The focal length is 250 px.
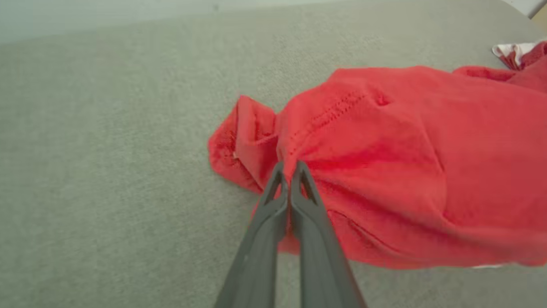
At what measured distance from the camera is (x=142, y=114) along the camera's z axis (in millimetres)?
179

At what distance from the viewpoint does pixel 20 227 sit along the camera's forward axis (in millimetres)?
137

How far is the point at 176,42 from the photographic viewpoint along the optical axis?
0.227 meters

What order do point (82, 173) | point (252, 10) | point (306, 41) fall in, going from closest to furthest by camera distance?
point (82, 173) → point (306, 41) → point (252, 10)

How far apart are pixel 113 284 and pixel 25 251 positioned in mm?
52

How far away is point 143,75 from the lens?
0.198m

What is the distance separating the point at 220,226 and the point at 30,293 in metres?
0.099

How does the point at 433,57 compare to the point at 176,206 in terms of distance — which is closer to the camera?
the point at 176,206

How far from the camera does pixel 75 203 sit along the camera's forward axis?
145 mm

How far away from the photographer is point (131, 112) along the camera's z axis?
0.178 meters

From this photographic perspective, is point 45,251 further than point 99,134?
No

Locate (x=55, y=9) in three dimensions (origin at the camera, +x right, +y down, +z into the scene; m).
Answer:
(-0.302, -0.199, 0.326)

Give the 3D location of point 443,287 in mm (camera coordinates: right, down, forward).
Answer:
(110, 87, 153)

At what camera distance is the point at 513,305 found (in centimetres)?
15.9

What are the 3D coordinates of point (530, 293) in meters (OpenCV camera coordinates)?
(0.190, 0.104, 0.165)

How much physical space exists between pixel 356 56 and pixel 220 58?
136 mm

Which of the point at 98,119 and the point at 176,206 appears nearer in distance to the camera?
the point at 176,206

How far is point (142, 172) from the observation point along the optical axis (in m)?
0.157

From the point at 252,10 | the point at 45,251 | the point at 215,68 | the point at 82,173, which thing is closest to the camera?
the point at 45,251

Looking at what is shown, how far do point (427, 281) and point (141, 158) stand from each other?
20.0 cm

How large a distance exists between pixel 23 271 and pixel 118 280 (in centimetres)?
4.9

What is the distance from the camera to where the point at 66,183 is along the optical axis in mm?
150

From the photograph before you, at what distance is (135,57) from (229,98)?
0.095m
